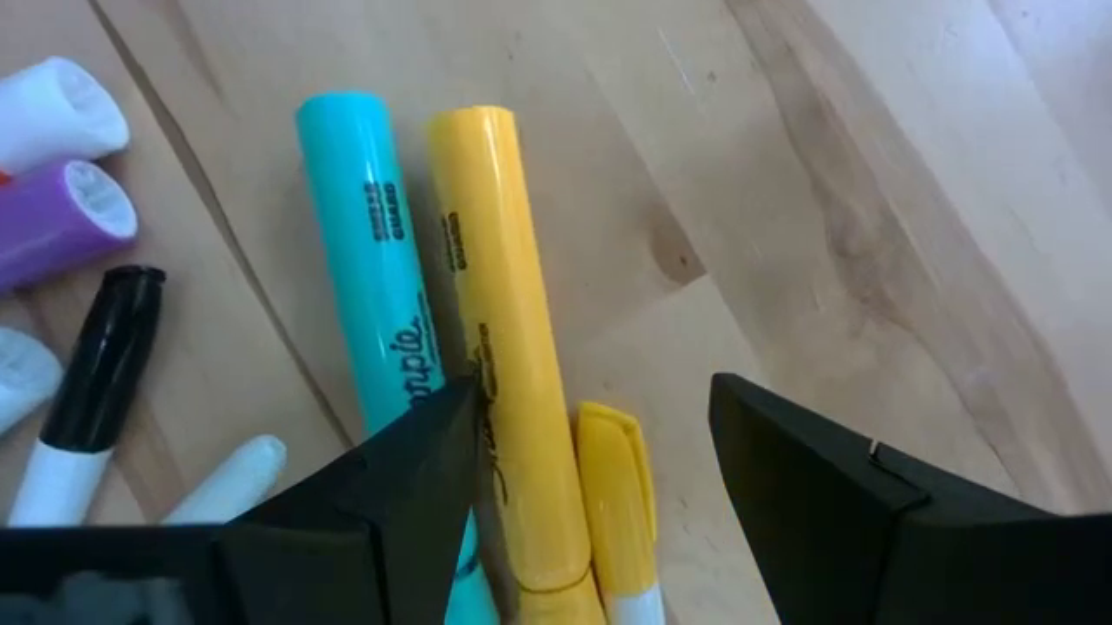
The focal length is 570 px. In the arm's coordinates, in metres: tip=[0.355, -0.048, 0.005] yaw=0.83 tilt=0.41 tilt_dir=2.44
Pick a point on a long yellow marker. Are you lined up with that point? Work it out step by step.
Long yellow marker: at (490, 330)
Spot straight below the gripper: (604, 400)
Error right in the picture: about -0.023 m
Error up in the picture: about 0.014 m
Picture right, in the arm's axes = (cos(yaw), sin(yaw)) = (cos(0.83), sin(0.83)) = (0.675, 0.738)
Picture up, in the arm's axes = (-sin(yaw), cos(yaw)) = (-0.738, 0.675)
Move = error right * picture right + error up * picture up = -0.023 * (0.675, 0.738) + 0.014 * (-0.738, 0.675) = (-0.026, -0.008) m
New position = tip + move = (0.355, -0.048) + (-0.026, -0.008) = (0.329, -0.056) m
Length of the move = sqrt((-0.026)^2 + (-0.008)^2) = 0.027 m
Lined up (within 0.02 m)? 0.027 >= 0.02, so no
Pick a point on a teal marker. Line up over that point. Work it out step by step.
Teal marker: at (369, 261)
Spot straight below the gripper: (604, 400)
Error right in the picture: about -0.045 m
Error up in the picture: about 0.028 m
Picture right, in the arm's axes = (cos(yaw), sin(yaw)) = (cos(0.83), sin(0.83)) = (0.675, 0.738)
Picture up, in the arm's axes = (-sin(yaw), cos(yaw)) = (-0.738, 0.675)
Move = error right * picture right + error up * picture up = -0.045 * (0.675, 0.738) + 0.028 * (-0.738, 0.675) = (-0.051, -0.014) m
New position = tip + move = (0.355, -0.048) + (-0.051, -0.014) = (0.304, -0.062) m
Length of the move = sqrt((-0.051)^2 + (-0.014)^2) = 0.053 m
Lined up before the move (within 0.02 m)? 0.053 >= 0.02, so no
